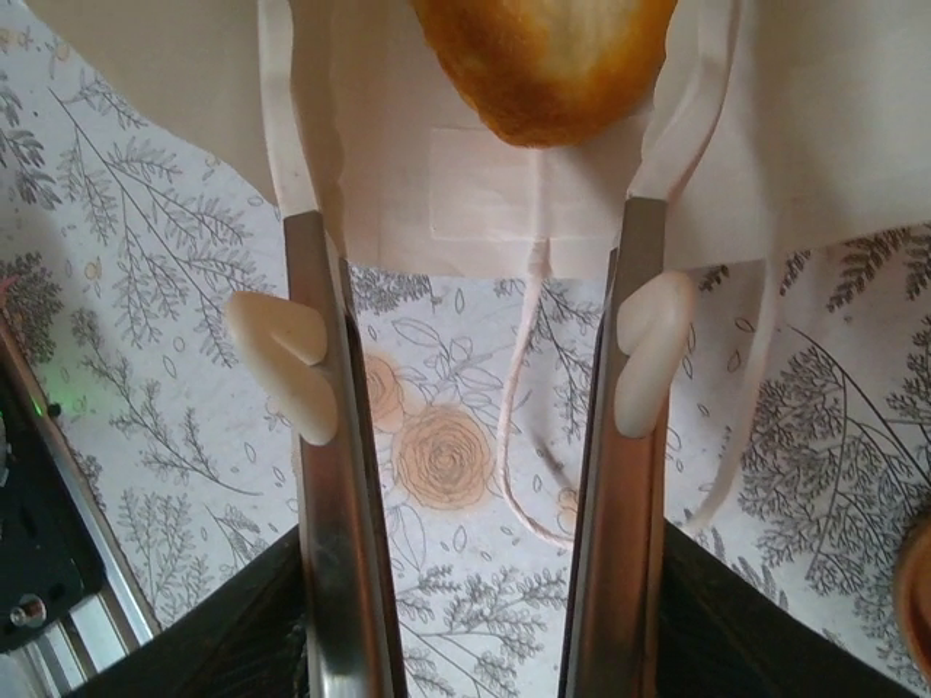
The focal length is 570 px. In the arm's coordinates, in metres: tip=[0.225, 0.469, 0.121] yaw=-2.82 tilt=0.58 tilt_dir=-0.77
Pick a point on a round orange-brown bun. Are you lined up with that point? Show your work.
Round orange-brown bun: pixel (560, 101)
Going straight down, the gripper lands at: (567, 456)
Gap right in the image ~ 0.008 m
Gap up in the image ~ 0.102 m
Image right, in the arm's axes = (cos(yaw), sin(yaw)) = (cos(-2.82), sin(-2.82)) = (-0.949, -0.316)
Image up, in the arm's axes = (-sin(yaw), cos(yaw)) = (0.316, -0.949)
Move = gap right * image right + gap up * image up = 0.008 * (-0.949, -0.316) + 0.102 * (0.316, -0.949) = (0.025, -0.099) m
Target = tip + move = (0.225, 0.469) + (0.025, -0.099) = (0.250, 0.370) m
Distance to move = sqrt(0.025**2 + (-0.099)**2) = 0.102 m
Lined up (within 0.02 m)? 0.102 >= 0.02, so no
